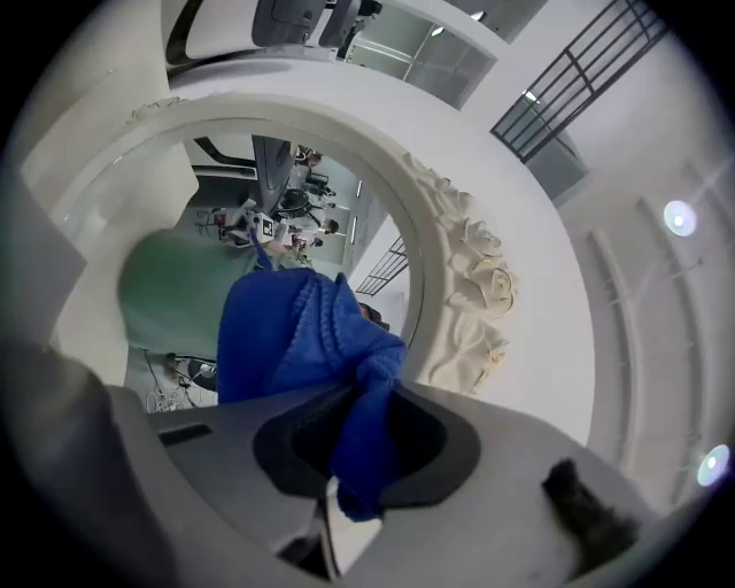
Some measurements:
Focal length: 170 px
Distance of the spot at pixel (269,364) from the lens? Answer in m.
0.099
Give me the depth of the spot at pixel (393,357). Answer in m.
0.106
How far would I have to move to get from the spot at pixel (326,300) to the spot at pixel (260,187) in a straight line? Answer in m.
0.959
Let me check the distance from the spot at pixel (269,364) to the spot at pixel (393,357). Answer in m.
0.080
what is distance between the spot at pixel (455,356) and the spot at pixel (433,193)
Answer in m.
0.169
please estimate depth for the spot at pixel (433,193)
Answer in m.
0.172
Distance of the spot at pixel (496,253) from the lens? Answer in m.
0.144
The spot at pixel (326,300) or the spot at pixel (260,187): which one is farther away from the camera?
spot at pixel (260,187)
